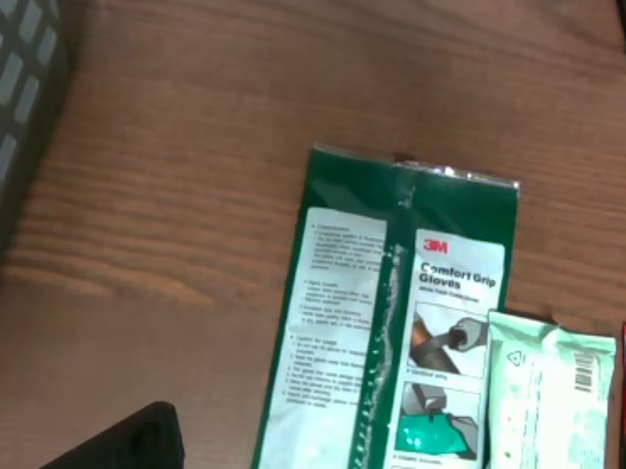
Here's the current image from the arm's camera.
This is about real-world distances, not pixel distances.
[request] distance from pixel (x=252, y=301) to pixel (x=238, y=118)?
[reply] Approximately 121 millimetres
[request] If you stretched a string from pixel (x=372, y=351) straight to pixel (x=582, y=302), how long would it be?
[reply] Approximately 144 millimetres
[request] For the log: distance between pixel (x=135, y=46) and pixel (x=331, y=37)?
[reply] Approximately 131 millimetres
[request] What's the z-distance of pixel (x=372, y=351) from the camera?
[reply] Approximately 323 millimetres
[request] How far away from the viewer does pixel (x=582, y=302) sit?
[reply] Approximately 337 millimetres
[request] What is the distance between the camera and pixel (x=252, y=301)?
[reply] Approximately 344 millimetres
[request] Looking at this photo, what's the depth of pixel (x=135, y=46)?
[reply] Approximately 389 millimetres
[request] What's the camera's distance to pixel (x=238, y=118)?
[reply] Approximately 375 millimetres
